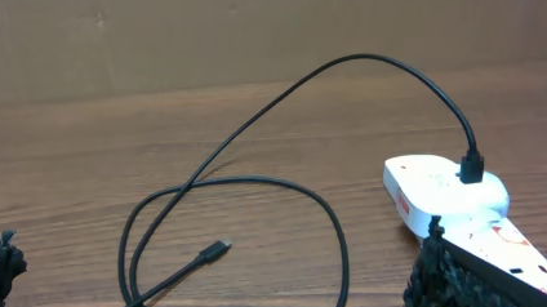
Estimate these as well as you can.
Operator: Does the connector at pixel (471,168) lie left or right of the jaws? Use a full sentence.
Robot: The side of the gripper that the connector at pixel (471,168) is on is the right.
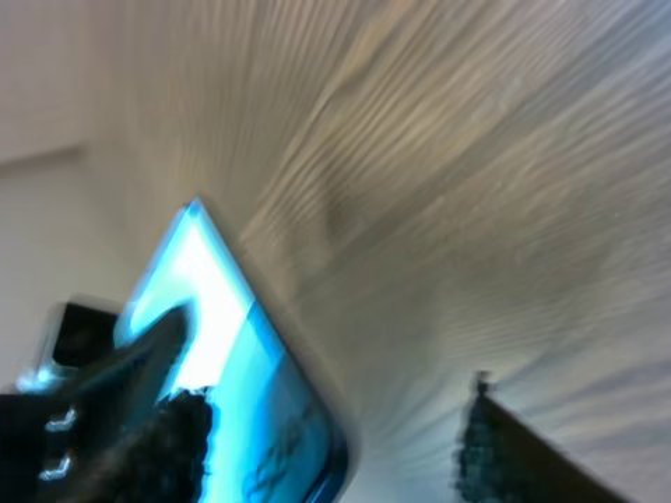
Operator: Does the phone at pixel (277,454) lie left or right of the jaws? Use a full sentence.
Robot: The side of the gripper that the phone at pixel (277,454) is on is the left.
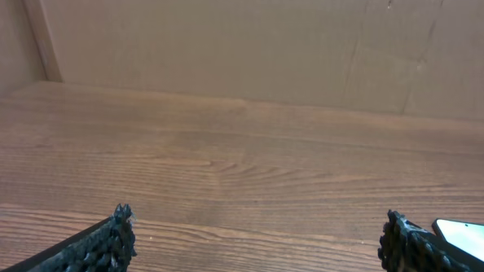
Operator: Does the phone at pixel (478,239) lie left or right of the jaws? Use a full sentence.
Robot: The side of the gripper that the phone at pixel (478,239) is on is the right.
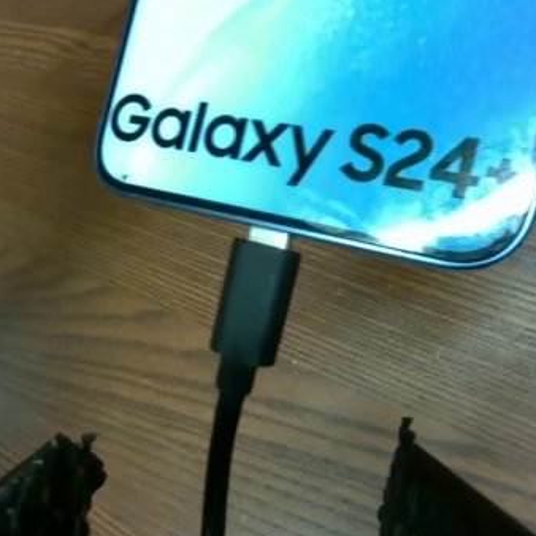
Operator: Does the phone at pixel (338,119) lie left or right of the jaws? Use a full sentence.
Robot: The side of the gripper that the phone at pixel (338,119) is on is the right.
